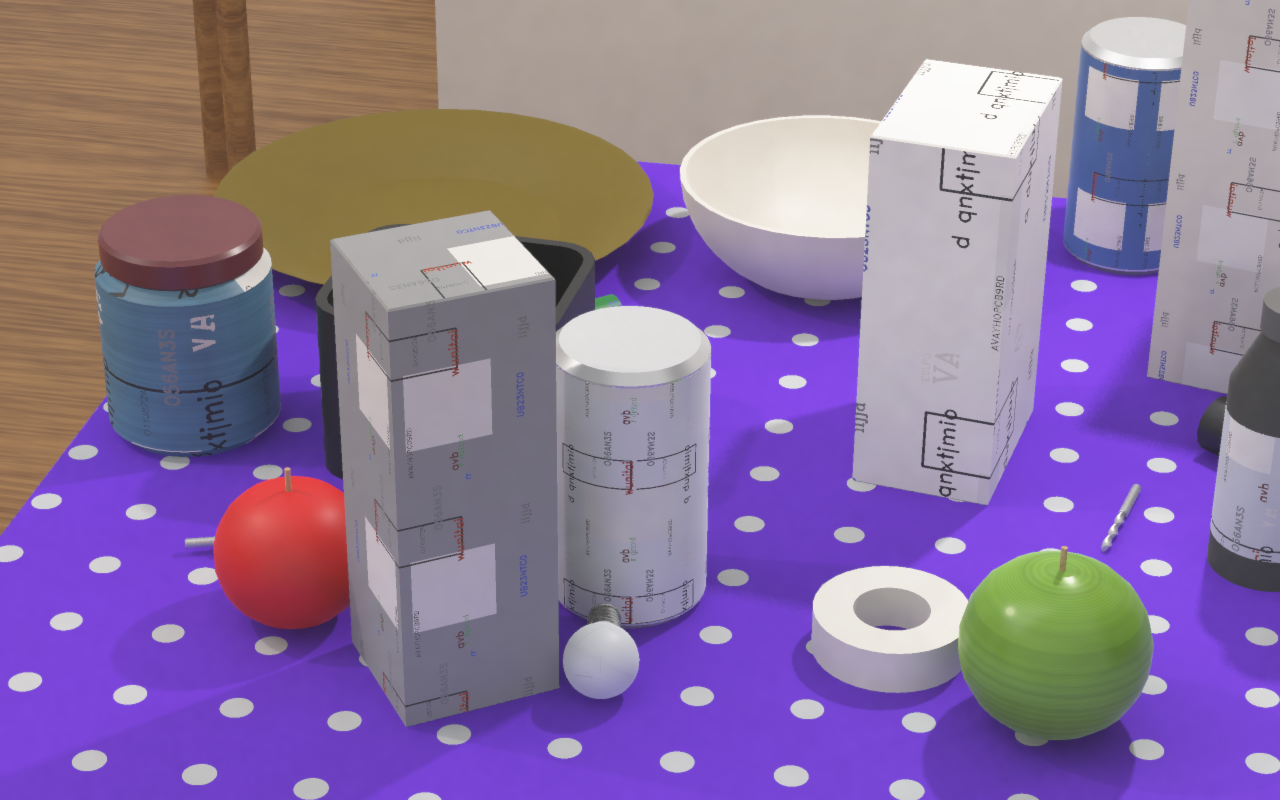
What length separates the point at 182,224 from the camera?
1237 mm

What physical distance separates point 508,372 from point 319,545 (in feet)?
0.446

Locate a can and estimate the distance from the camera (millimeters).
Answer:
[1123,143], 1387 millimeters

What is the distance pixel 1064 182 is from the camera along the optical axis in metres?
1.865

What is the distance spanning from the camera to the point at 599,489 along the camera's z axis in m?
1.098

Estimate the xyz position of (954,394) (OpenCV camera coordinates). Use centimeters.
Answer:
(13.9, -0.2, 119.9)

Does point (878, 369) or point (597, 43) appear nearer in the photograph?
point (878, 369)

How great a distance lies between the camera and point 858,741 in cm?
106.5

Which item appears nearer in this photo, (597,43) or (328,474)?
(328,474)

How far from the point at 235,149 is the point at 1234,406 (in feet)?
5.254

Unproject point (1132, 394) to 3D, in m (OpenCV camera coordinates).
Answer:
(0.239, -0.003, 1.312)

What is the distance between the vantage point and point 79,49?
333.9cm

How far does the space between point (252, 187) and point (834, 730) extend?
0.551 metres

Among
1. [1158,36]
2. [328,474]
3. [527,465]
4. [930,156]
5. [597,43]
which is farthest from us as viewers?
[597,43]

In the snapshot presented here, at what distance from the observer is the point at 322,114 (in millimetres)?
3167

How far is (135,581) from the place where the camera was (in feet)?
3.812

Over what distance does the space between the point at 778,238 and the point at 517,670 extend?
34.1 cm

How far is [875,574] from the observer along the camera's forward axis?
113.5 centimetres
